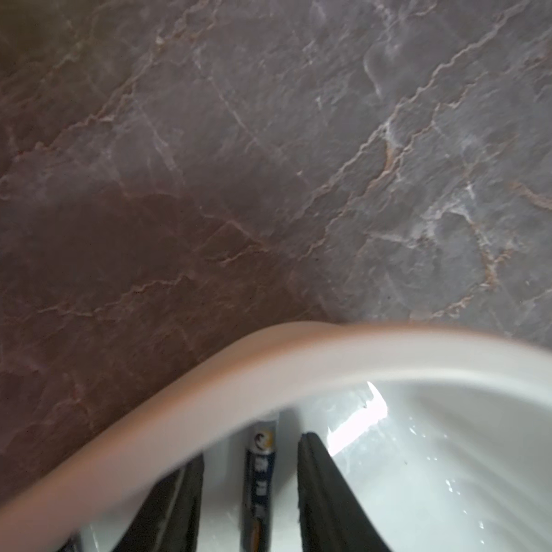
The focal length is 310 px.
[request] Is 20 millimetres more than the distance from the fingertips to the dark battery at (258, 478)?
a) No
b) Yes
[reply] b)
